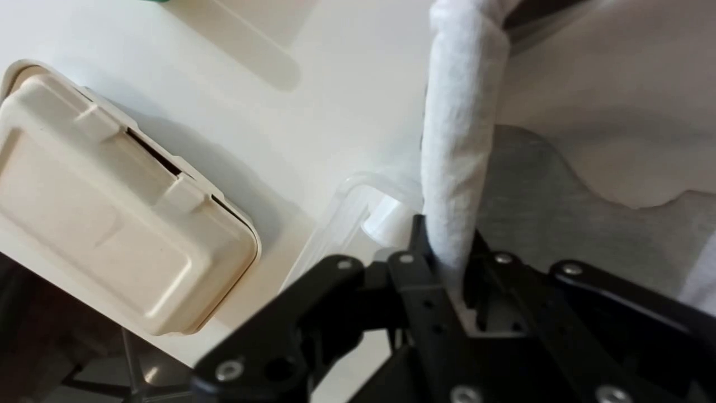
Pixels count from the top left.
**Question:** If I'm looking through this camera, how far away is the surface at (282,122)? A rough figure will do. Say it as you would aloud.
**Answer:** thirty-five centimetres

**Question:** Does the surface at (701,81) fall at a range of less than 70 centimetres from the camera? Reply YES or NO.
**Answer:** YES

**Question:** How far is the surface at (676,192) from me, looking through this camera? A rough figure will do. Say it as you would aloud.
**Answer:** thirty-two centimetres

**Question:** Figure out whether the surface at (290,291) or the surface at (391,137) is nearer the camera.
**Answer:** the surface at (290,291)

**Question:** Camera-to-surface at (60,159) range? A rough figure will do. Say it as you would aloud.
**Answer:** thirty-one centimetres

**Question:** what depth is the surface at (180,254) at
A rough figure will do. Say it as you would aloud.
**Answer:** thirty-two centimetres

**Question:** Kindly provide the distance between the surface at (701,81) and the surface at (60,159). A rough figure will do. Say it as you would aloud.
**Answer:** forty-seven centimetres

